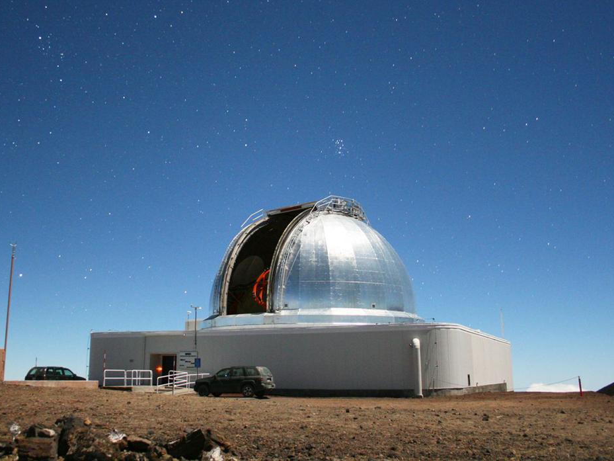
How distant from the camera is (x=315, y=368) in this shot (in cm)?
2540

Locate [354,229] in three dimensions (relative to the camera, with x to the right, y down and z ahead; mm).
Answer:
(2300, -53, 31431)

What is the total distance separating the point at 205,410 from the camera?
15.3 m

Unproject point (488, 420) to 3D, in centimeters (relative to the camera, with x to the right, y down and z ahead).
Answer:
(408, 429, 1472)

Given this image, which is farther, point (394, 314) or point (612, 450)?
point (394, 314)

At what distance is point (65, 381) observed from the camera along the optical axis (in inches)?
889

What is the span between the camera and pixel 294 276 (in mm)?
28576

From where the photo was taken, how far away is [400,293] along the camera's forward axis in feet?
100

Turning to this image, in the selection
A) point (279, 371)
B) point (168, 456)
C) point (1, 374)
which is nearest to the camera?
point (168, 456)

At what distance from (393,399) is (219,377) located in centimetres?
619

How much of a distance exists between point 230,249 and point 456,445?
22649mm

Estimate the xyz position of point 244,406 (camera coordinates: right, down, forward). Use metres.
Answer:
(-1.65, 4.62, 16.81)

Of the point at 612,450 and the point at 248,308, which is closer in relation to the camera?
the point at 612,450

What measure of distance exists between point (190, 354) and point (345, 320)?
7.10 meters

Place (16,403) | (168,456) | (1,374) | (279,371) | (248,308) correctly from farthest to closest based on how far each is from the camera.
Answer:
(248,308) → (279,371) → (1,374) → (16,403) → (168,456)

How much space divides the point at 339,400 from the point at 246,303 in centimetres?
1176

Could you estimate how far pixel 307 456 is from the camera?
10.3 meters

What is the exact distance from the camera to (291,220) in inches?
1323

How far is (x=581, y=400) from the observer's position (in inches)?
840

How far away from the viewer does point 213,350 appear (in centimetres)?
2775

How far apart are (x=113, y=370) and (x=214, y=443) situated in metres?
18.2

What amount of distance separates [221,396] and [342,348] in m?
5.09

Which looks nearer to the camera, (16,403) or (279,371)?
(16,403)
